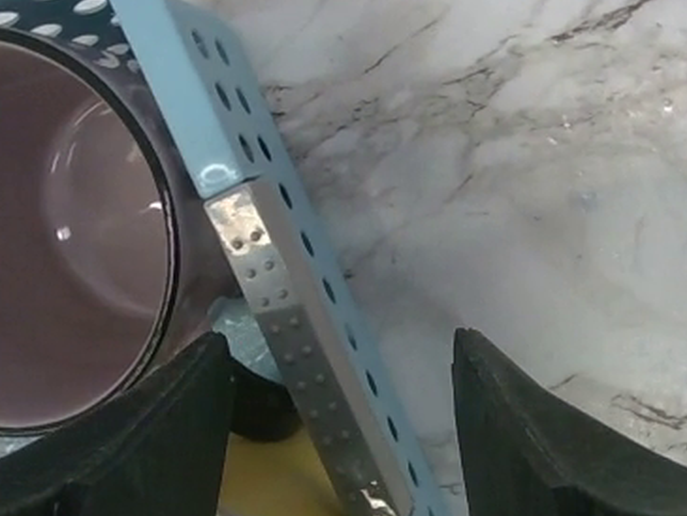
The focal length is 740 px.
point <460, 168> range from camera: 0.22 m
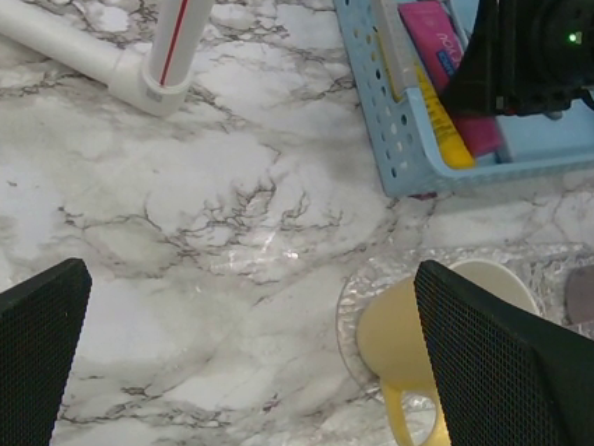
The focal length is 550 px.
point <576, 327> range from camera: 0.46 m
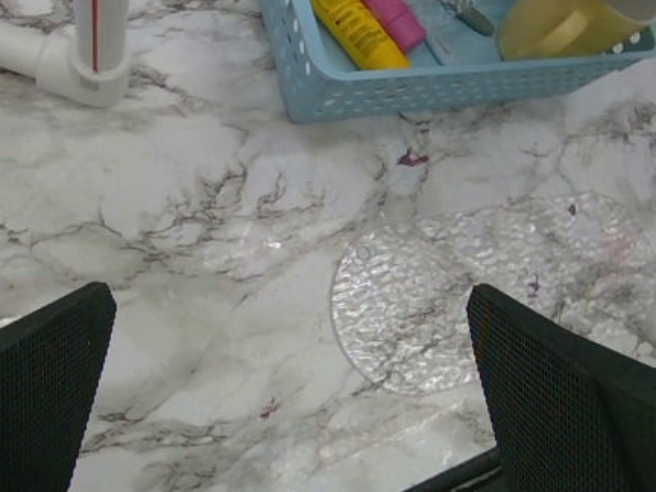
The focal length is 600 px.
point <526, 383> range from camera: 0.11 m
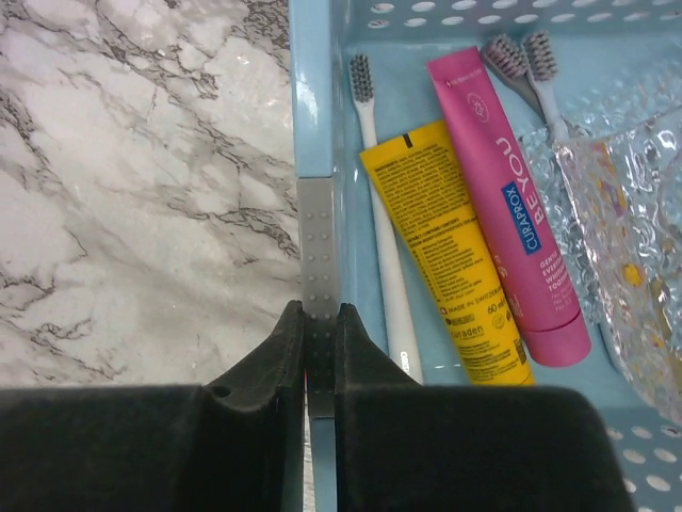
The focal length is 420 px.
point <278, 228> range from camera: 0.21 m
